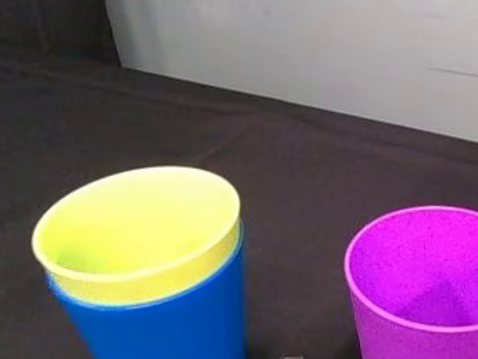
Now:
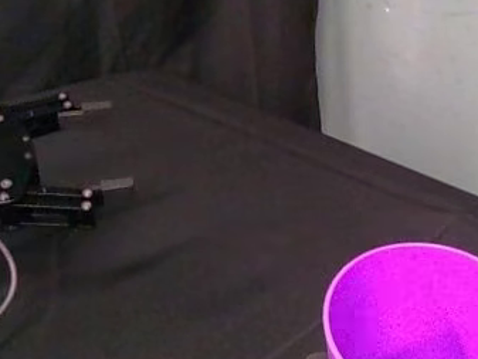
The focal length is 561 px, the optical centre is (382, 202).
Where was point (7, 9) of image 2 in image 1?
out of view
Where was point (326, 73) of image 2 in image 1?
[130, 24]
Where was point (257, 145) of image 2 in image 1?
[37, 82]
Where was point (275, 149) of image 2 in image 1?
[59, 83]
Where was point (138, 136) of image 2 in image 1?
out of view
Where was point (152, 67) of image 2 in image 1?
out of view
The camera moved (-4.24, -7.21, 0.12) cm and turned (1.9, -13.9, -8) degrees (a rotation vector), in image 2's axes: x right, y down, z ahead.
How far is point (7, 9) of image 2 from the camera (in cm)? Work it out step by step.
In image 1: out of view, so can't triangulate
Estimated depth ≈ 68.7 cm
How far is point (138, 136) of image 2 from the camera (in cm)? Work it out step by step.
In image 1: out of view, so can't triangulate
Estimated depth ≈ 61.9 cm
